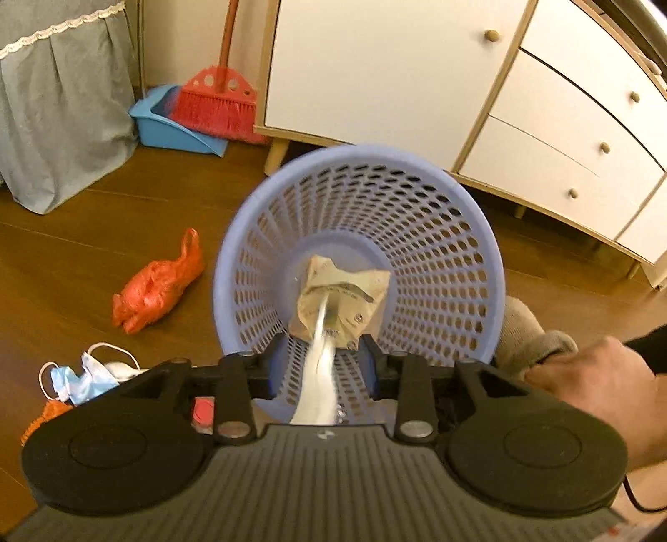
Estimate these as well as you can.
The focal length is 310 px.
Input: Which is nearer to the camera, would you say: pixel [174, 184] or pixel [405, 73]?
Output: pixel [405, 73]
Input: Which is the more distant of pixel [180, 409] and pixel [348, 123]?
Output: pixel [348, 123]
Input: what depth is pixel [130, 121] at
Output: 52.2 cm
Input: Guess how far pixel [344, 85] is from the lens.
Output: 42.6 cm
